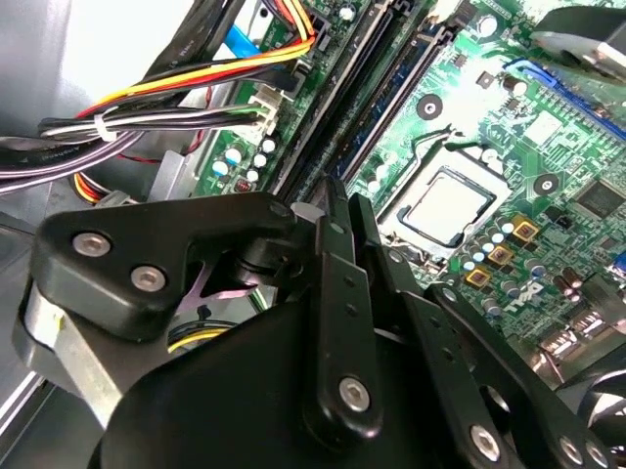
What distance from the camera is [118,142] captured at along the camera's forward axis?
5.71 inches

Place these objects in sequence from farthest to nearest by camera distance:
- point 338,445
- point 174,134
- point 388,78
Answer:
point 174,134
point 388,78
point 338,445

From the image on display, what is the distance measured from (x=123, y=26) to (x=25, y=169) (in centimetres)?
9.4

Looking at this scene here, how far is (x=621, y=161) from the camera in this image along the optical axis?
0.19 metres

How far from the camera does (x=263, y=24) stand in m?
0.17

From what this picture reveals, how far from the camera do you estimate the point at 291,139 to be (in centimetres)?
18.2

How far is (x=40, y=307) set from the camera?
74 millimetres

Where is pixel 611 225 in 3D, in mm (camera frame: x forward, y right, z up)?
(206, 162, 3)

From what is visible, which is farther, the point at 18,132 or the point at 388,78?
the point at 18,132

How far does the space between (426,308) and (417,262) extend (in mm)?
125

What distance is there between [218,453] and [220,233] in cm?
5.3

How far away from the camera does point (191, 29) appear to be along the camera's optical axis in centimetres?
11.6

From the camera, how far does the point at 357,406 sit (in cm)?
6.2

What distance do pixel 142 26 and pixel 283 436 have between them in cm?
19.4

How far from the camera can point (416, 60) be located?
14.7cm

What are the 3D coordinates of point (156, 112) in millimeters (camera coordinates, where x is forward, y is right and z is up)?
(134, -54, 41)

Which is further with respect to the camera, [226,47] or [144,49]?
[144,49]

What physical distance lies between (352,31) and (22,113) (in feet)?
0.60

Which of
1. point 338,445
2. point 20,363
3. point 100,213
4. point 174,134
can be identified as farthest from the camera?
point 174,134

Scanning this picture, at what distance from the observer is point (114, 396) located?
0.209 ft

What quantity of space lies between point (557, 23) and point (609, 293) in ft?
0.54

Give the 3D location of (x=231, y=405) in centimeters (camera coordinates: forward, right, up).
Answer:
(6.1, -1.3, -2.7)

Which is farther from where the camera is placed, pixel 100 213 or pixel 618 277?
pixel 618 277
